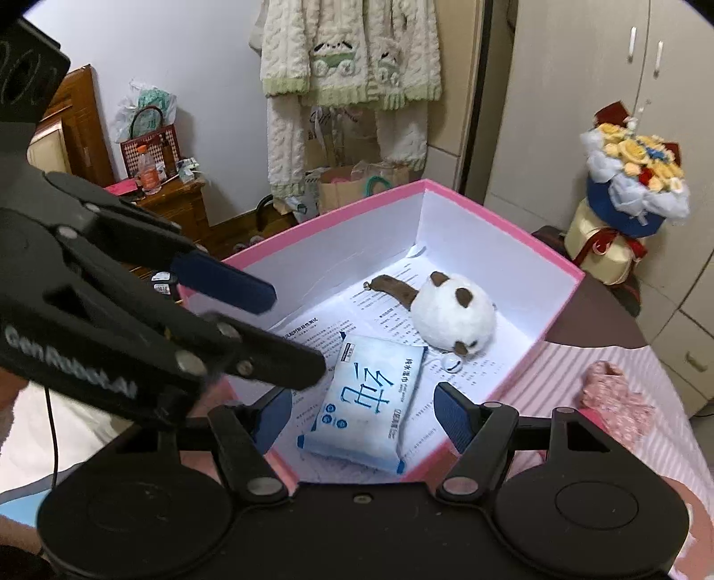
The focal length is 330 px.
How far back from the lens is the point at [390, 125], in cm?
102.9 centimeters.

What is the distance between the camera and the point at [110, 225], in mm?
106 millimeters.

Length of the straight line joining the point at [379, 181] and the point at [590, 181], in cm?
70.0 centimeters.

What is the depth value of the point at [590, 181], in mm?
517 millimeters.

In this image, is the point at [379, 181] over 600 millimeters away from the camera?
Yes.

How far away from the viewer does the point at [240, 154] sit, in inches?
52.3 inches.

